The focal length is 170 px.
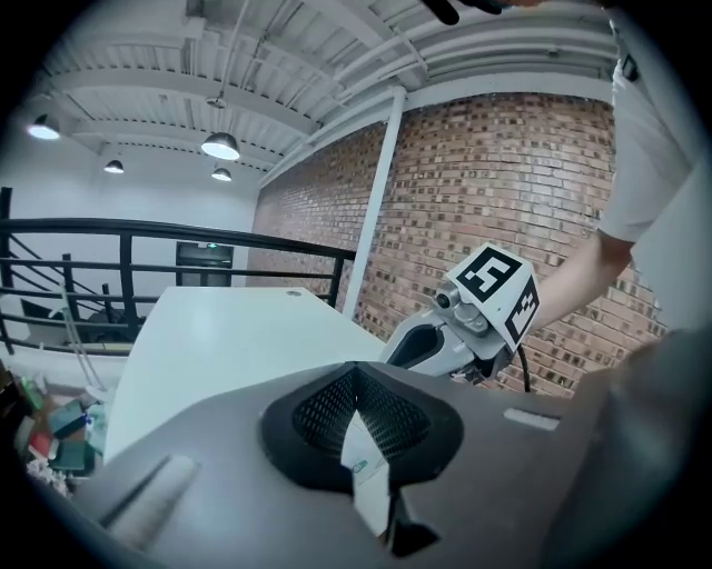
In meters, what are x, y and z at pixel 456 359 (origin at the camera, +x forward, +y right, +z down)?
(0.133, 0.094, 0.073)

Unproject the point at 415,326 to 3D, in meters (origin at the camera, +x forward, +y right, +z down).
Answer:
(0.188, 0.071, 0.054)

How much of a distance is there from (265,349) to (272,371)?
0.073 m

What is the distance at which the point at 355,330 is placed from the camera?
0.533 m

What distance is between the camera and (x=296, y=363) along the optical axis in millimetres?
320

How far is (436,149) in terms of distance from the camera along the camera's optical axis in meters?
0.961

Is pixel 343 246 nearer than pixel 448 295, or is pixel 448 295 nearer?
pixel 448 295

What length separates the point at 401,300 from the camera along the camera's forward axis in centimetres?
117.6

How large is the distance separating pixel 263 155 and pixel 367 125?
341.9cm

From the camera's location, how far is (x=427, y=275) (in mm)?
1042

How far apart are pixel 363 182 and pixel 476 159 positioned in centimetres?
99.8

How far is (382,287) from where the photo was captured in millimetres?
1295

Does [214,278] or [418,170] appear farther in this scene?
[214,278]

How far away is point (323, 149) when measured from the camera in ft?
6.838

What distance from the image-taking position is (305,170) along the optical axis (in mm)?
2437

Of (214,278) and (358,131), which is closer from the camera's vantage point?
(358,131)

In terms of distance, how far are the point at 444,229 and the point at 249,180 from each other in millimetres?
5979
